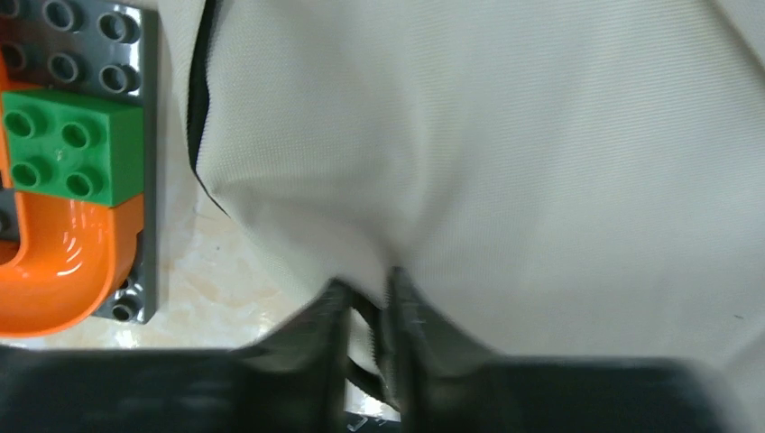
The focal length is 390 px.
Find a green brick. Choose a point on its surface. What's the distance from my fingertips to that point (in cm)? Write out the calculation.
Where the fingertips would meet: at (372, 273), depth ~ 14.9 cm
Green brick: at (75, 133), depth ~ 13.0 cm
Ahead = object depth - fingertip depth = 13.0 - 14.9 = -1.9 cm
Right of the fingertips ~ -10.0 cm
Down from the fingertips ~ -5.0 cm
Total distance = sqrt(ahead**2 + right**2 + down**2) = sqrt((-1.9)**2 + (-10.0)**2 + (-5.0)**2) = 11.3 cm
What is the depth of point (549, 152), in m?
0.151
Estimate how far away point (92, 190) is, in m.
0.133
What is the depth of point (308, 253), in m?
0.157
